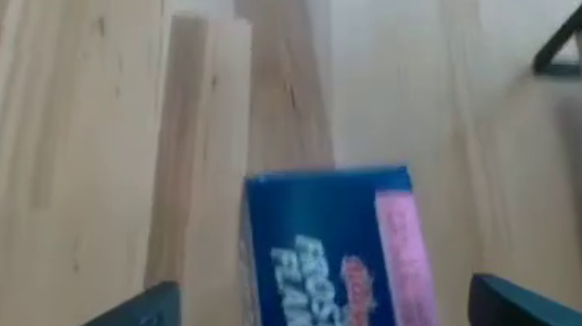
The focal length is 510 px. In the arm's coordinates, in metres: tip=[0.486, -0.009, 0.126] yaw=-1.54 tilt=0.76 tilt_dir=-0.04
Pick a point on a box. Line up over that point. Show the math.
Box: pixel (343, 318)
Spot straight below the gripper: (327, 296)
Gap right in the picture ≈ 0.003 m
Gap up in the picture ≈ -0.004 m
Picture right, in the arm's axes = (cos(yaw), sin(yaw)) = (cos(-1.54), sin(-1.54)) = (0.031, -1.000)
Picture up, in the arm's axes = (-sin(yaw), cos(yaw)) = (1.000, 0.031)
Move = gap right · picture right + gap up · picture up = 0.003 · (0.031, -1.000) + (-0.004) · (1.000, 0.031) = (-0.004, -0.003) m
Goal = tip + move = (0.486, -0.009) + (-0.004, -0.003) = (0.482, -0.012) m
Length of the move = √((-0.004)² + (-0.003)²) = 0.005 m
Lined up to begin with (within 0.02 m)? 0.005 < 0.02, so yes
